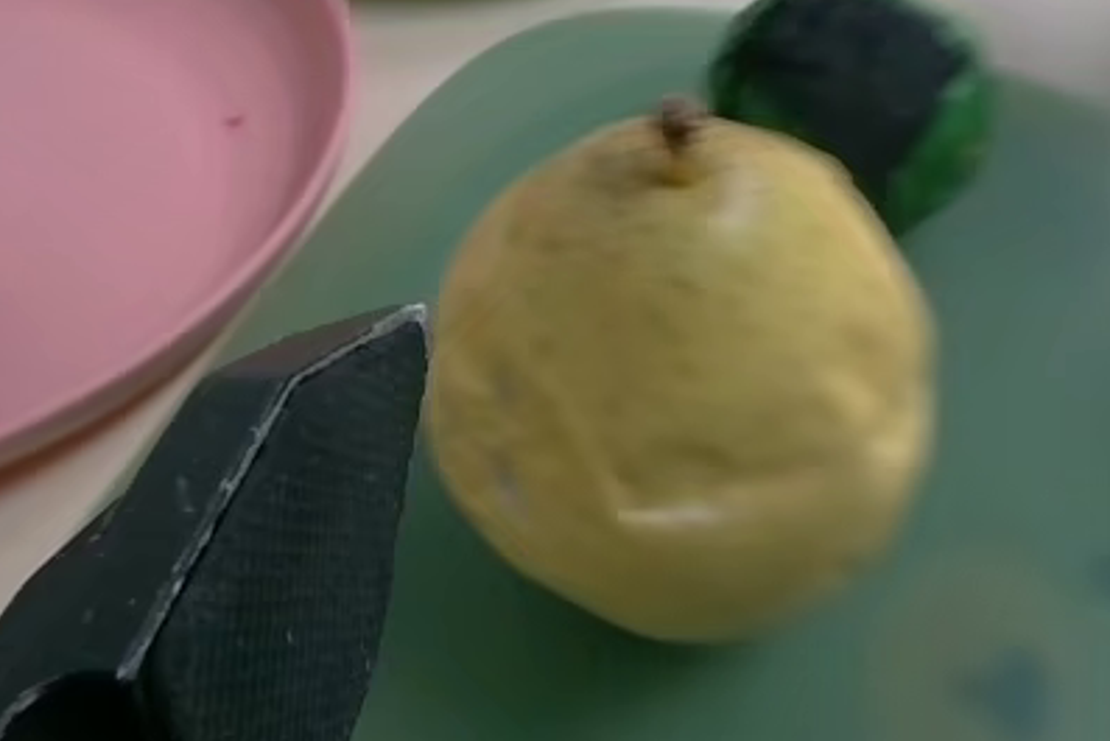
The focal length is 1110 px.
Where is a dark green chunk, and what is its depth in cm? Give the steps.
Pixel: (840, 62)
Endpoints: (750, 8), (977, 160)
Apparent span = √((977 − 750)² + (160 − 8)²) = 273 px
Real span ≈ 5.2 cm
Depth = focal length × real span / apparent span = 1110 × 5.2 / 273 = 21.1 cm
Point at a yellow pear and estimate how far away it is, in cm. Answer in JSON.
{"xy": [686, 381], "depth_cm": 12.2}
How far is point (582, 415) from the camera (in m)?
0.125
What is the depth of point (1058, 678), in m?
0.174
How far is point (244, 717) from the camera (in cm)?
6.4
